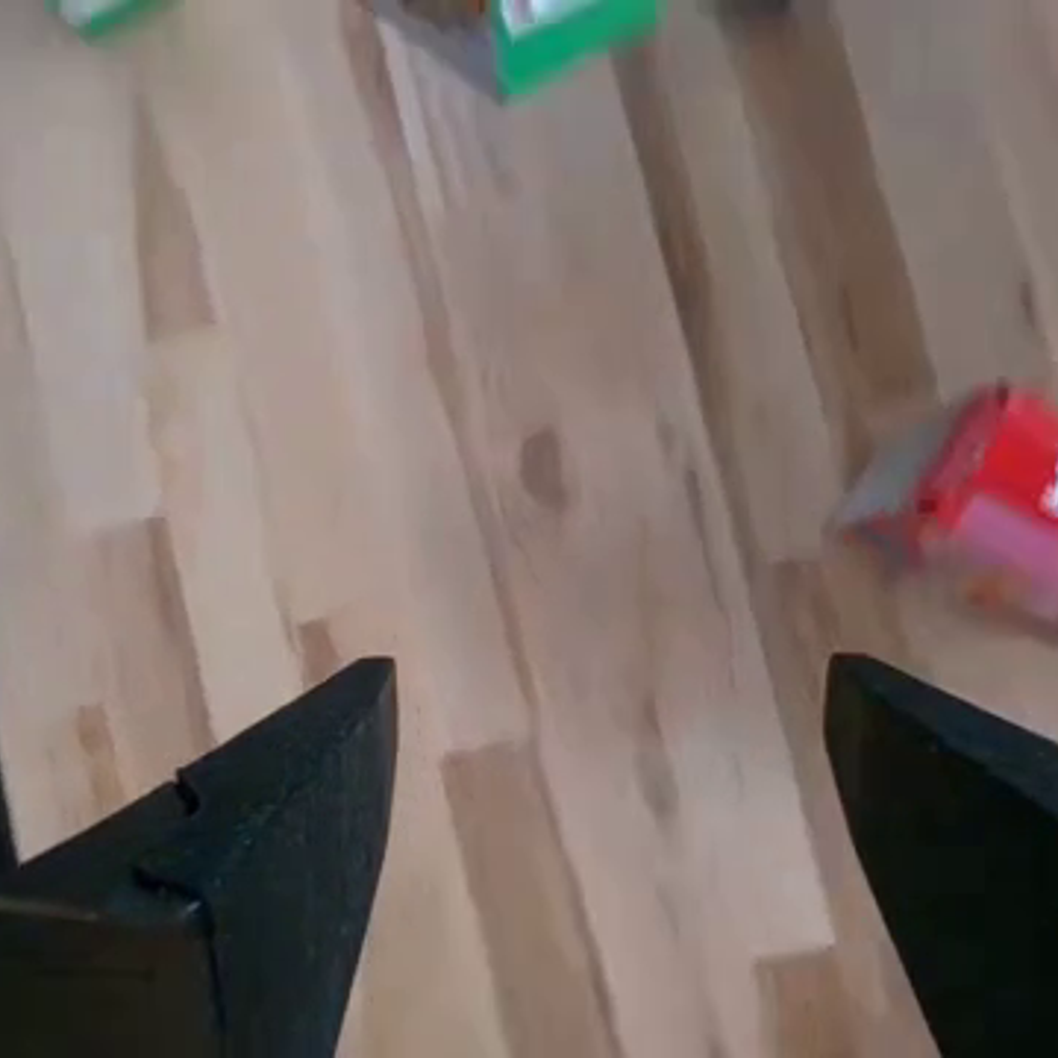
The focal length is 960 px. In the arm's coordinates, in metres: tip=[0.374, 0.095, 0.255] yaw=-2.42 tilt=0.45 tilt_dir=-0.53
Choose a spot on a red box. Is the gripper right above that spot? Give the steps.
Red box: pixel (1000, 501)
Where the gripper would land: (665, 626)
Gap right in the image ≈ 0.085 m
Gap up in the image ≈ 0.034 m
Image right, in the arm's axes = (cos(yaw), sin(yaw)) = (cos(-2.42), sin(-2.42)) = (-0.751, -0.661)
Image up, in the arm's axes = (-sin(yaw), cos(yaw)) = (0.661, -0.751)
Move = gap right × image right + gap up × image up = 0.085 × (-0.751, -0.661) + 0.034 × (0.661, -0.751) = (-0.041, -0.082) m
New position = tip + move = (0.374, 0.095) + (-0.041, -0.082) = (0.333, 0.013) m
Length of the move = √((-0.041)² + (-0.082)²) = 0.092 m
Lined up (within 0.02 m)? 0.092 ≥ 0.02, so no
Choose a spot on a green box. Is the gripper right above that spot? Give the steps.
Green box: pixel (509, 42)
Where the gripper would land: (665, 626)
Gap right in the image ≈ -0.030 m
Gap up in the image ≈ 0.131 m
Image right, in the arm's axes = (cos(yaw), sin(yaw)) = (cos(-2.42), sin(-2.42)) = (-0.751, -0.661)
Image up, in the arm's axes = (-sin(yaw), cos(yaw)) = (0.661, -0.751)
Move = gap right × image right + gap up × image up = -0.030 × (-0.751, -0.661) + 0.131 × (0.661, -0.751) = (0.109, -0.079) m
New position = tip + move = (0.374, 0.095) + (0.109, -0.079) = (0.483, 0.016) m
Length of the move = √(0.109² + (-0.079)²) = 0.135 m
Lined up (within 0.02 m)? 0.135 ≥ 0.02, so no
